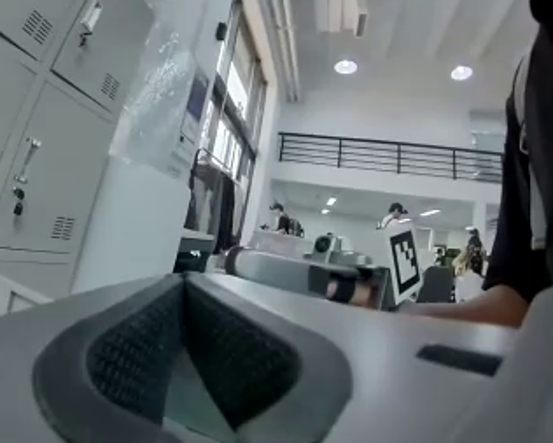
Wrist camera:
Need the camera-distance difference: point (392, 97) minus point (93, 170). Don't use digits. Five hundred twenty-eight centimetres.
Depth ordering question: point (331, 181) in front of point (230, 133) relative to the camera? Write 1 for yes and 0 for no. 0
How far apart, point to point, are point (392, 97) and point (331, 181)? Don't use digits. Two hundred forty-five centimetres.
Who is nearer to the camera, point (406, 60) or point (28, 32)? Point (28, 32).
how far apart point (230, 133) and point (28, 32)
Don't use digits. Three hundred eighty-four centimetres.
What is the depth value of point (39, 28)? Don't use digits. Thirty-two centimetres.
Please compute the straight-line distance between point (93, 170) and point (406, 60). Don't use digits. Six hundred forty-three centimetres.
